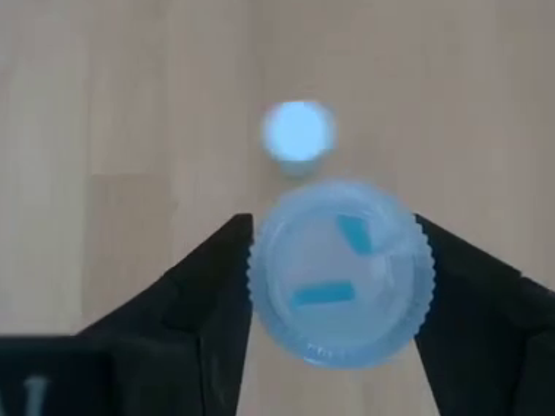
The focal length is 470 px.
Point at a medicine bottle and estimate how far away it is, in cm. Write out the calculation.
Position in the image: (341, 275)
Endpoints: (341, 181), (341, 368)
Size in pixels = 368 - 181 = 187 px
True size ~ 3.1 cm
Distance = focal length * true size / size in pixels = 470 * 3.1 / 187 = 7.8 cm
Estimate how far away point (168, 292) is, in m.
0.066
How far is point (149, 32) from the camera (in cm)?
27.7
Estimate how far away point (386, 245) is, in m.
0.080
